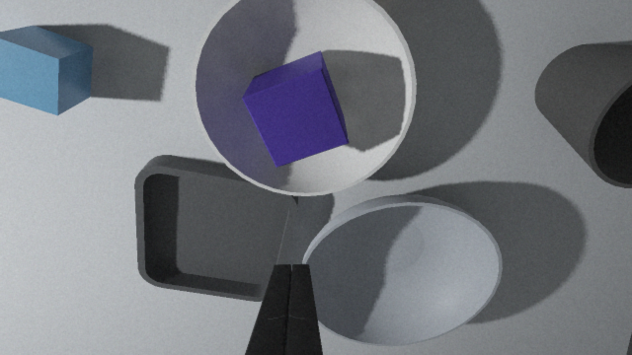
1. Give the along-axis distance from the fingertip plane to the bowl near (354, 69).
172 millimeters.
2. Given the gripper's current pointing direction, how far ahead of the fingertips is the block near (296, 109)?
117 millimeters.
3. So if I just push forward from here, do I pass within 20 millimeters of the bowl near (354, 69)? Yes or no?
No.
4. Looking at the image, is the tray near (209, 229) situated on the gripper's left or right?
Left.
